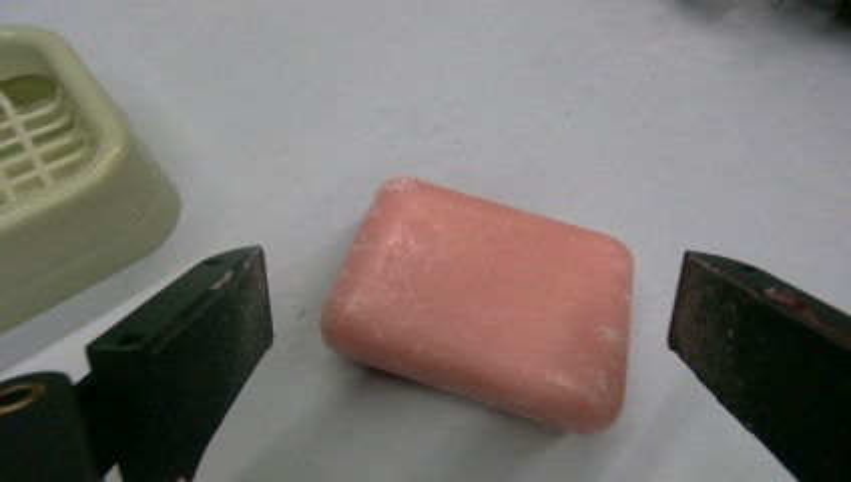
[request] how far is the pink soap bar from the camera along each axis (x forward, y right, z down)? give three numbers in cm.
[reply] 10.8, 1.3, 1.6
